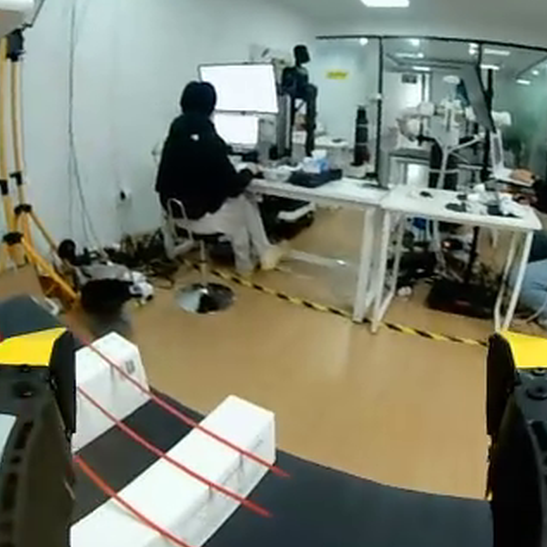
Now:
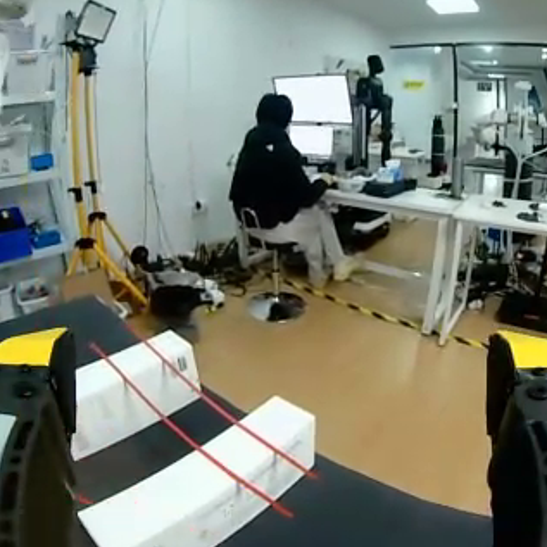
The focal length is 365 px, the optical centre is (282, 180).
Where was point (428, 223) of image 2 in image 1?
[354, 212]
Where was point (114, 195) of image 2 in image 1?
[38, 186]
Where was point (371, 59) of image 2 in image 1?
[298, 49]
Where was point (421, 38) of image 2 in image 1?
[349, 30]
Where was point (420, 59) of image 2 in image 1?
[345, 50]
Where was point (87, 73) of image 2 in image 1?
[14, 58]
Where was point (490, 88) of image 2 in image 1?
[416, 81]
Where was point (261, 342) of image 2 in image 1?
[193, 334]
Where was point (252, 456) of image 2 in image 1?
[220, 459]
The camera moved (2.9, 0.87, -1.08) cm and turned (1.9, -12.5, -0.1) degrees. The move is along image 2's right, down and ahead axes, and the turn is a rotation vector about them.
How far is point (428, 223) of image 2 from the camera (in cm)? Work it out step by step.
In image 1: (354, 212)
Lens distortion: too large to triangulate
Estimated depth ≈ 381.1 cm
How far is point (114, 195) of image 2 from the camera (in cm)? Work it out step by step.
In image 1: (38, 186)
Lens distortion: too large to triangulate
Estimated depth ≈ 250.8 cm
